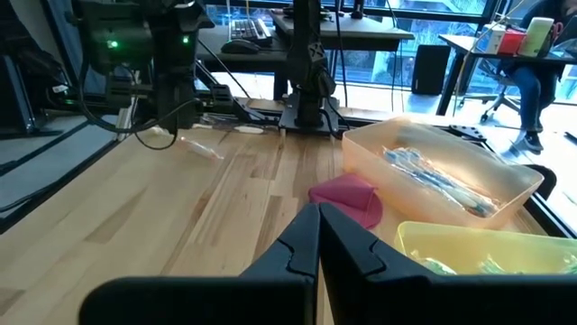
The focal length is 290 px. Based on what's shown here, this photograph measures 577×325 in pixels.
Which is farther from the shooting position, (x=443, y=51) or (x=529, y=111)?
(x=443, y=51)

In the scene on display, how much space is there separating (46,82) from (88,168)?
1.140 ft

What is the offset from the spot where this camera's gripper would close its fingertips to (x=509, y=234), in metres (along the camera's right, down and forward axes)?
(0.226, 0.060, 0.207)

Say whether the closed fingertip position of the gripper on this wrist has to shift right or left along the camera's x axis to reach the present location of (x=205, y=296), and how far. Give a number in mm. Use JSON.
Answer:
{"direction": "left", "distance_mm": 21}

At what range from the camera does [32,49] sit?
618 millimetres

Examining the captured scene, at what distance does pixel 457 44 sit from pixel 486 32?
223 millimetres

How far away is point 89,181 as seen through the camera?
454 mm

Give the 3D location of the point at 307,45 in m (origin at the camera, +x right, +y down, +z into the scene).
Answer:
(0.026, -0.216, 0.537)

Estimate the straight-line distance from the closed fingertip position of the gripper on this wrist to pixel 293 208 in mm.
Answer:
326

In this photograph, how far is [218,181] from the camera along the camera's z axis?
47.6 cm

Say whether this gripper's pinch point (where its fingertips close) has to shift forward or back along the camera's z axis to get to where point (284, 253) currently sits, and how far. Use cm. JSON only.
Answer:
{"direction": "back", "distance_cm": 4.3}

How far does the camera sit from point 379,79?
3.654 m

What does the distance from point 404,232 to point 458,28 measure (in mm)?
3992

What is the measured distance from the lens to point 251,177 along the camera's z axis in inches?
19.35

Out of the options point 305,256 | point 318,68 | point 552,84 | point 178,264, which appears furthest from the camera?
point 552,84

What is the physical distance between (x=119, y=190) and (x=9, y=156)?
2294 millimetres

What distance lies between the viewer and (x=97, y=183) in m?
0.451

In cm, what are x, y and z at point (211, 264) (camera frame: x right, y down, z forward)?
(-9.6, 11.9, 33.9)

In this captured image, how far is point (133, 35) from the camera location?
1.108ft

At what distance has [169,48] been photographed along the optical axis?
1.227 ft

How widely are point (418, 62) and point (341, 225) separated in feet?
12.549

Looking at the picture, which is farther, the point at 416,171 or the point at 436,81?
the point at 436,81

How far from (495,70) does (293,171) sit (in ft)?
11.473

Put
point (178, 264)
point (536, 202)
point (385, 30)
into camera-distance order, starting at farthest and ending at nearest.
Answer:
point (385, 30) → point (536, 202) → point (178, 264)

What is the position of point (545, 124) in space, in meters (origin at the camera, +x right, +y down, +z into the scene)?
(2.888, -0.437, 3.306)

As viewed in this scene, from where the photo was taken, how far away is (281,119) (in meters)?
0.647

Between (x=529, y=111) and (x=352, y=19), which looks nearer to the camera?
(x=352, y=19)
